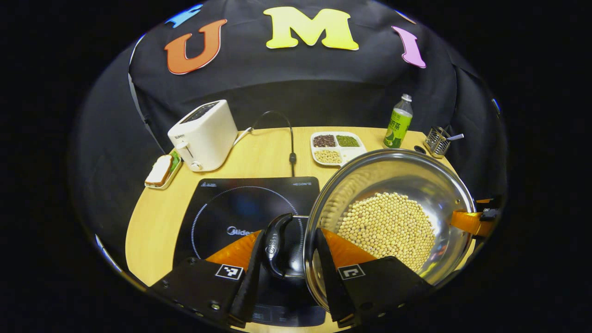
Not the pixel distance, the real one: how far is the steel pot at (416, 175) from the divided bean tray at (335, 148) (inches)? Leave out the unit. -> 9.2
depth of the divided bean tray at (335, 148)
Use inches. Leave out the unit. -> 15.0
What's the extra depth of the black induction cooktop at (231, 208) beyond the steel pot at (416, 175) (inches)? Leave out the unit. -> 2.2
